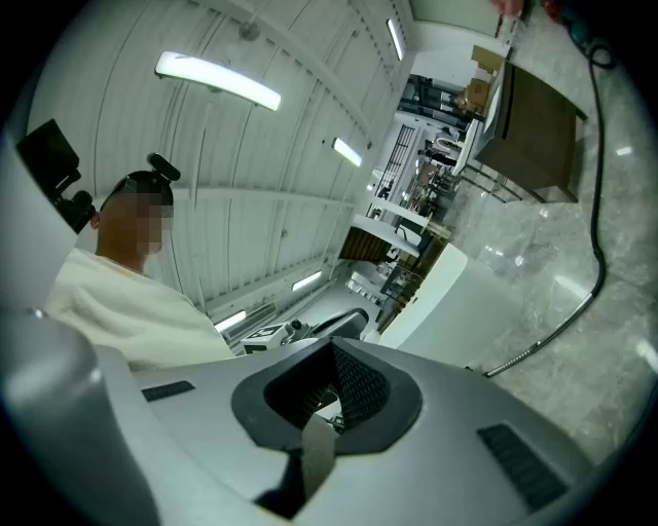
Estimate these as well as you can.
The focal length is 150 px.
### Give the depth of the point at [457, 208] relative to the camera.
3.15 metres

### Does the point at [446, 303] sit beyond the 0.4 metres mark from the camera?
yes

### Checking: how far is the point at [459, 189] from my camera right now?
3.05 metres

